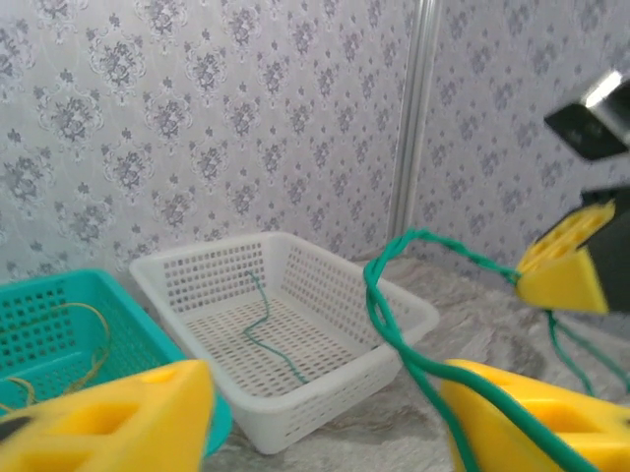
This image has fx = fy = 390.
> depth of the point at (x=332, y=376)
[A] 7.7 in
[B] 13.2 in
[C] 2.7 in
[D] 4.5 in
[B] 13.2 in
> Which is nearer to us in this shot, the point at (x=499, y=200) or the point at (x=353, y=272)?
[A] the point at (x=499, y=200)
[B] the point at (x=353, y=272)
[B] the point at (x=353, y=272)
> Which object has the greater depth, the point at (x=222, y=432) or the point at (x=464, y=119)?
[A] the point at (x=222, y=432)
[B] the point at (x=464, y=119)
[B] the point at (x=464, y=119)
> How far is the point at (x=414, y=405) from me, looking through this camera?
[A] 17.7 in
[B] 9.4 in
[A] 17.7 in
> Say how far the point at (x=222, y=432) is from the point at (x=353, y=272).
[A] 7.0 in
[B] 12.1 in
[B] 12.1 in
